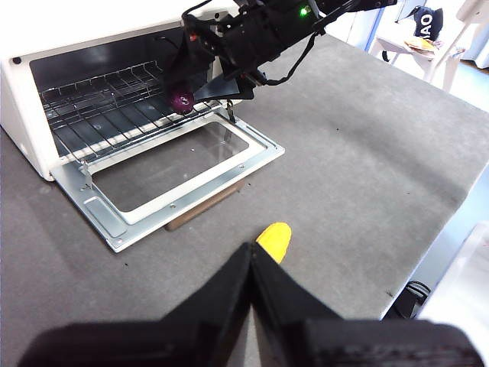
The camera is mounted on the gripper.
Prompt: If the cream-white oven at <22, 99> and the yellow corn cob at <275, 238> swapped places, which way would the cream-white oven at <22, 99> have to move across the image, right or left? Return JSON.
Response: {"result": "right"}

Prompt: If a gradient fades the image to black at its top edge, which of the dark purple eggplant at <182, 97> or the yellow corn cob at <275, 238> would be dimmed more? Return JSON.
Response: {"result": "the dark purple eggplant"}

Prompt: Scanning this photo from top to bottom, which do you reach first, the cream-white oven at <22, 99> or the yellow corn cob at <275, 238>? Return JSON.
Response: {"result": "the cream-white oven"}

